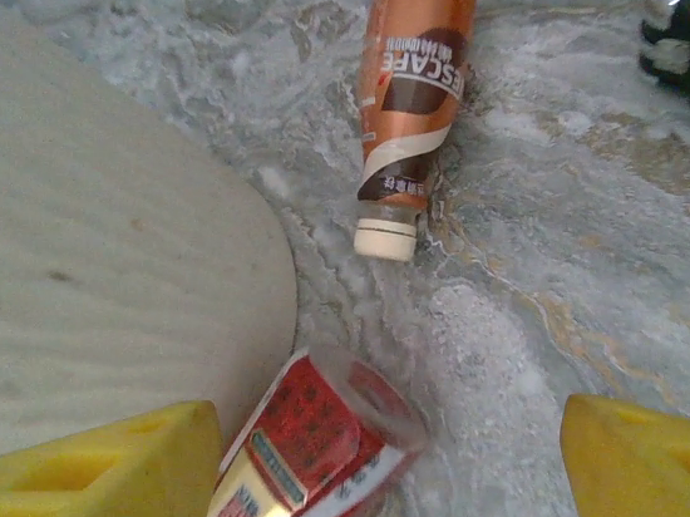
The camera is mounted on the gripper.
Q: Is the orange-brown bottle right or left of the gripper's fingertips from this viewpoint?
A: right
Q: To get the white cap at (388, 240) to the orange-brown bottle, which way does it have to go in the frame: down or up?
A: up
